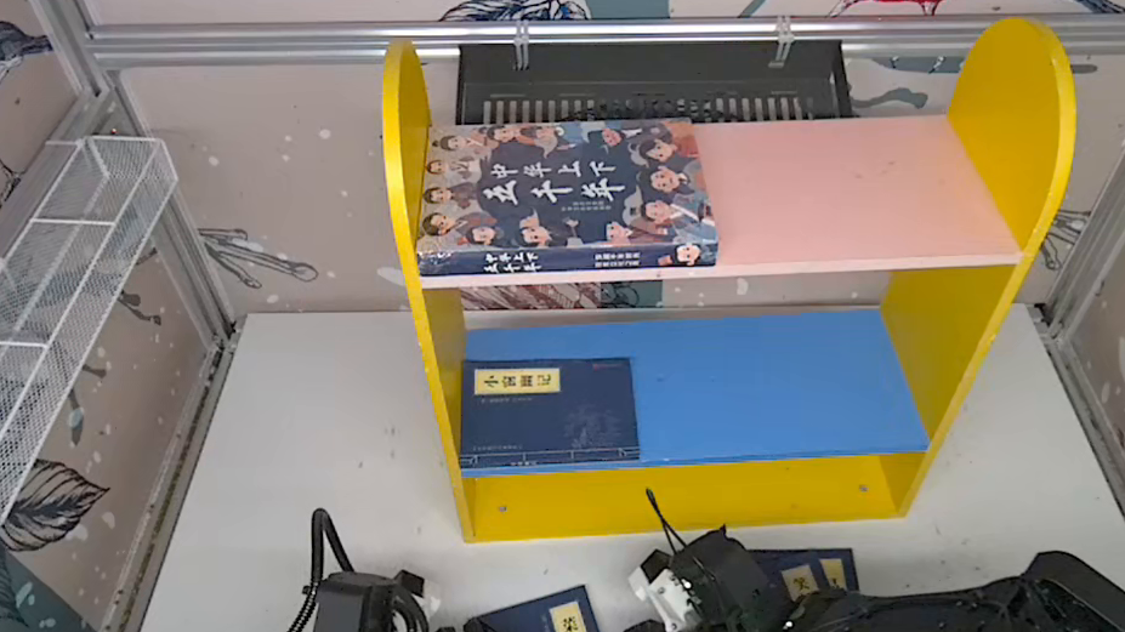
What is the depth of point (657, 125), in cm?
78.1
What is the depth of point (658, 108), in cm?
105.7
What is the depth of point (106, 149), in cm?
92.0
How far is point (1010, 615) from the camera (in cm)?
53.1
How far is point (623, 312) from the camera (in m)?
1.26
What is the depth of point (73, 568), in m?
0.95
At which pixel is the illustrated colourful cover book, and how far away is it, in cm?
(503, 198), 71.6 cm
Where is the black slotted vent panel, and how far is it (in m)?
(496, 84), 0.931 m
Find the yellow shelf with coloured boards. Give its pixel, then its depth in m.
(800, 387), 0.964 m
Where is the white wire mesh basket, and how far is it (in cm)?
(18, 318), 80.3 cm
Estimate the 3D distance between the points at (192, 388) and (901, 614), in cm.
99.3
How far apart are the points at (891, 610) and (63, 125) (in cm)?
92.6
